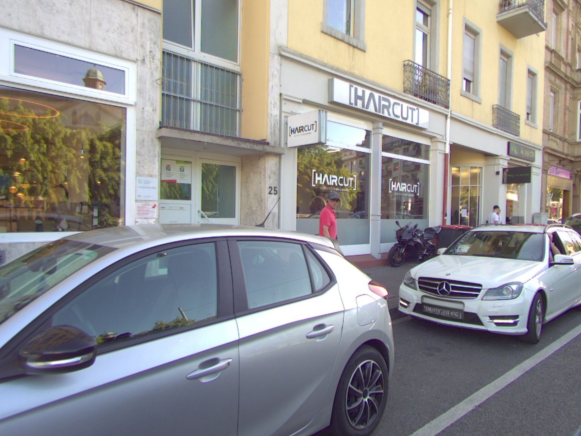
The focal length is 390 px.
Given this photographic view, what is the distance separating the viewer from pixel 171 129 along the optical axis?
20.2 ft

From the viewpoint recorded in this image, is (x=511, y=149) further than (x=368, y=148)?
Yes

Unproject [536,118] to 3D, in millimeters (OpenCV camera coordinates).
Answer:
(10989, -4281, 17674)

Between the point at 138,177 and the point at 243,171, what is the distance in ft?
8.59

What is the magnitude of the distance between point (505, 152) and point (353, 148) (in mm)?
8670

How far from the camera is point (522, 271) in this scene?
4977mm

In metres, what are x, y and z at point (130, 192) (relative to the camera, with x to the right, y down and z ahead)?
(-2.45, -0.37, 5.99)

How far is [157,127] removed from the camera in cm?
620

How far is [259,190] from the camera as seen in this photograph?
25.8ft

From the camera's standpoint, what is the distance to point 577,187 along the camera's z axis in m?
22.7

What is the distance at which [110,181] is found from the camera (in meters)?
7.15

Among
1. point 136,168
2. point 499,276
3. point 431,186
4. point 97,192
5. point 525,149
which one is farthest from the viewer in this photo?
point 525,149

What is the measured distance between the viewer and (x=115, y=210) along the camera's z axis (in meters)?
6.84

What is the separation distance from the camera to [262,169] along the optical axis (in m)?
7.79

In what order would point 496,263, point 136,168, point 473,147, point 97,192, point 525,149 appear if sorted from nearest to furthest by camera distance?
1. point 496,263
2. point 136,168
3. point 97,192
4. point 473,147
5. point 525,149

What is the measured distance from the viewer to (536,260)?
534 centimetres

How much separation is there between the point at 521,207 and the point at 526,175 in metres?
3.70

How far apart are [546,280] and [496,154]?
11.6 m

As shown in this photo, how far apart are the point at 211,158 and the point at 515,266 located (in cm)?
555

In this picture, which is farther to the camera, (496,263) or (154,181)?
(154,181)

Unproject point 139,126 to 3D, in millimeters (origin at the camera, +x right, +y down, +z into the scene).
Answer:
(-2328, -1350, 6036)

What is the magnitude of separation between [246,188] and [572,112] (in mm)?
20492

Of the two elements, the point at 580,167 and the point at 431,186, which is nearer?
the point at 431,186
